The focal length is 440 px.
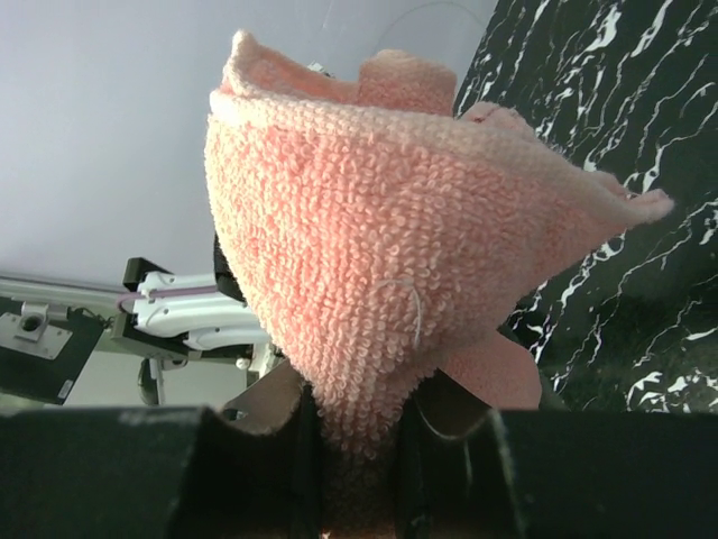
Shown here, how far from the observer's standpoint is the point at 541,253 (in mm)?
83

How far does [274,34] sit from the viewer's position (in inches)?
24.08

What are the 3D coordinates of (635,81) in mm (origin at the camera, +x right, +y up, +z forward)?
(238, 168, 379)

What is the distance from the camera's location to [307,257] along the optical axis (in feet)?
0.26

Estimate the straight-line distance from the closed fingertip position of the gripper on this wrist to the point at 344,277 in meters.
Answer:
0.07

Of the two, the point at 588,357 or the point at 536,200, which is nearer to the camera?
the point at 536,200

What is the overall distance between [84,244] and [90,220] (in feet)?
0.17

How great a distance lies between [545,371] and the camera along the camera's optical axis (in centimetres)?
42.1

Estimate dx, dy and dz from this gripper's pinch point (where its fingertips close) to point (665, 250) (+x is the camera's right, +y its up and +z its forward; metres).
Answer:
(0.232, 0.037, 0.181)

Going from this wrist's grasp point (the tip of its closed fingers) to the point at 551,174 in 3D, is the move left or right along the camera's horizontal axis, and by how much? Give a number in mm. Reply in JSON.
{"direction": "right", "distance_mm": 34}

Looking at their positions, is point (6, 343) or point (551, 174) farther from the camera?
point (6, 343)

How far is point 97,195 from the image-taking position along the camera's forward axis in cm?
70.1

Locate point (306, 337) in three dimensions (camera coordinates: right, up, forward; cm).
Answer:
(-1.1, -1.2, 8.3)

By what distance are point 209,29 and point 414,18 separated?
288 millimetres

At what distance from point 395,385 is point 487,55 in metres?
0.63

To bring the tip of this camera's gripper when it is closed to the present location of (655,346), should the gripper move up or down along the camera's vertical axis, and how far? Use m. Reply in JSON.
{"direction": "down", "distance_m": 0.035}

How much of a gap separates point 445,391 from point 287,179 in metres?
0.05

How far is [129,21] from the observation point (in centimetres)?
57.2

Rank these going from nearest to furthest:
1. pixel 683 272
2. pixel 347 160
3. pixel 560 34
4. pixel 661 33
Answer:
pixel 347 160 < pixel 683 272 < pixel 661 33 < pixel 560 34

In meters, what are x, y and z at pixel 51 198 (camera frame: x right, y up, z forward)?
(-0.497, 0.121, 0.691)

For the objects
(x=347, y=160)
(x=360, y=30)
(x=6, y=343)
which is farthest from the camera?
(x=6, y=343)

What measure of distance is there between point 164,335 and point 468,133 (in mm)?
478

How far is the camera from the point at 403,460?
0.08 m

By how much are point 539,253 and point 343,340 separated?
0.04 m

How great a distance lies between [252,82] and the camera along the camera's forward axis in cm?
8.9

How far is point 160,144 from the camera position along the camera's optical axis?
672mm

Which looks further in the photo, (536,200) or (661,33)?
(661,33)
